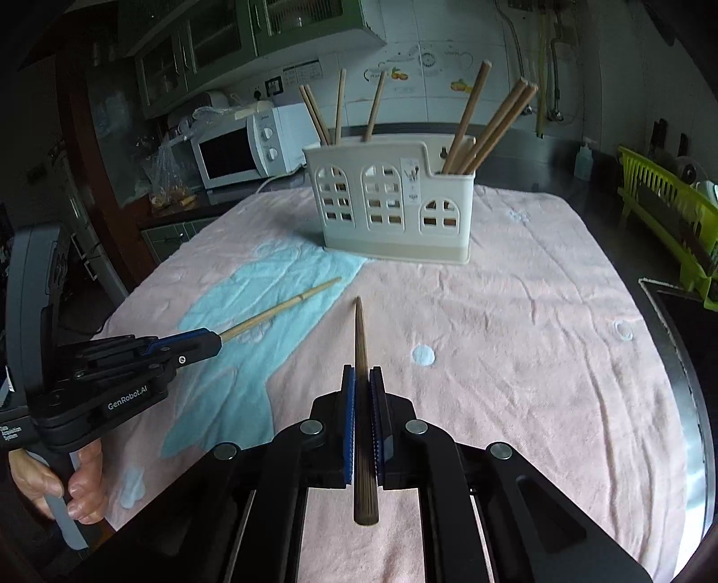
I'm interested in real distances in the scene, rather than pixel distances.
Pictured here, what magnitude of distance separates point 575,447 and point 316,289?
291 mm

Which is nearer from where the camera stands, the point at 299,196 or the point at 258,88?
the point at 299,196

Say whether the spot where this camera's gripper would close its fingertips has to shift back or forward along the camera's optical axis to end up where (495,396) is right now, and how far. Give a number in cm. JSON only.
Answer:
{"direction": "forward", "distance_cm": 5.3}

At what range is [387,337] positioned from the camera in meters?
0.244

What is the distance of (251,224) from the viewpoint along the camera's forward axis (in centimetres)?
50.5

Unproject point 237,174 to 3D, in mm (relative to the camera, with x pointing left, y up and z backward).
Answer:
(449, 486, -875)

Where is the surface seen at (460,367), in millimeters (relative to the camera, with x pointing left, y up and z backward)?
(-83, -50, -208)

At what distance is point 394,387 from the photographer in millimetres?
205

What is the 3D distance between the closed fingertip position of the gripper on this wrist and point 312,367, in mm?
109

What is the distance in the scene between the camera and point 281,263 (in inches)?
14.31

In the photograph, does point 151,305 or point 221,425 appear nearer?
point 221,425

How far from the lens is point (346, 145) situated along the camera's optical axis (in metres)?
0.257

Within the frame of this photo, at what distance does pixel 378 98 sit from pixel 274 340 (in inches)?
12.01

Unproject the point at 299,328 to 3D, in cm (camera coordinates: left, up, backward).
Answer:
(5.8, -2.3, -26.7)

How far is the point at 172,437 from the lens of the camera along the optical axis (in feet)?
0.605

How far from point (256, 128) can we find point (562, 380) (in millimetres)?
977

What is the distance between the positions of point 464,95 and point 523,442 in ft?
3.655

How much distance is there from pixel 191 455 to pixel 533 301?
35.0 cm

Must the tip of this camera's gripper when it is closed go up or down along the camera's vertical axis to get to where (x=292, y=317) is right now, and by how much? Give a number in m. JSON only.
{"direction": "up", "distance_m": 0.024}

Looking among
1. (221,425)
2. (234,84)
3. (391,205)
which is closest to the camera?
(221,425)

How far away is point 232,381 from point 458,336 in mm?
208

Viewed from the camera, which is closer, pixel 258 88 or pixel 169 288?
pixel 169 288

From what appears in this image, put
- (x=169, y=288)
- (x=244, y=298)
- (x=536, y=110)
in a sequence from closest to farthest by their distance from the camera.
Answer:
(x=244, y=298), (x=169, y=288), (x=536, y=110)

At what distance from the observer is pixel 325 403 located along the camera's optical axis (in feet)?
0.311

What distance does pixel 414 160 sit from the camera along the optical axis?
0.803 ft

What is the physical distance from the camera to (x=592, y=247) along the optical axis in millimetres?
309

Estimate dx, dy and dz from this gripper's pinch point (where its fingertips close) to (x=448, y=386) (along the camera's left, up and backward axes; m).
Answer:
(-0.068, -0.025, -0.067)
